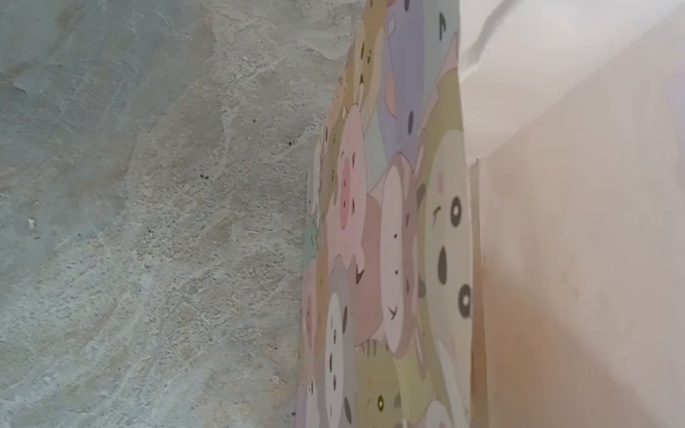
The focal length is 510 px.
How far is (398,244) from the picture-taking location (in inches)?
5.11

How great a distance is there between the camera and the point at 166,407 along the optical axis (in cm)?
32.2

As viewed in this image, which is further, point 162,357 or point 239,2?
point 239,2

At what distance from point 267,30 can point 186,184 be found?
0.12 metres

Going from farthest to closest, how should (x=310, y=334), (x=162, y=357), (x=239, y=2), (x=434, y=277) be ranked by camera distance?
(x=239, y=2), (x=162, y=357), (x=310, y=334), (x=434, y=277)

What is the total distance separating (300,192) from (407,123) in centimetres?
24.2

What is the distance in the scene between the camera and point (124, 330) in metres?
0.33

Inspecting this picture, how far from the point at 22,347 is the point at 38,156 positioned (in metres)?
0.10

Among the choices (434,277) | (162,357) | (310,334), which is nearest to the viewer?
(434,277)

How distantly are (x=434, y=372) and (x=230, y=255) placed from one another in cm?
25.8

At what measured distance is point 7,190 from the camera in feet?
1.09

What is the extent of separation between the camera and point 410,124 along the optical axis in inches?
4.84

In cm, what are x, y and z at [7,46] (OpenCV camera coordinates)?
(-18.2, -9.0, 34.7)

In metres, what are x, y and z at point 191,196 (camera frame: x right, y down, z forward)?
(-0.087, -0.010, 0.349)

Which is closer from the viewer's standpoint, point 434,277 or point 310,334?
point 434,277

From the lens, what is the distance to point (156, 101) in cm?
35.7

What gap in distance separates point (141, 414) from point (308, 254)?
0.12 m

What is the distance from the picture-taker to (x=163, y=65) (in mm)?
363

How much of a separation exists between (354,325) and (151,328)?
18.6 centimetres

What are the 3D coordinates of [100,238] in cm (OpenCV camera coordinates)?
(-13.0, 1.3, 33.5)

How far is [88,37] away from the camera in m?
0.36

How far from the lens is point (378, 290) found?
15.0cm

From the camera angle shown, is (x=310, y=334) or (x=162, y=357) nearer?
(x=310, y=334)
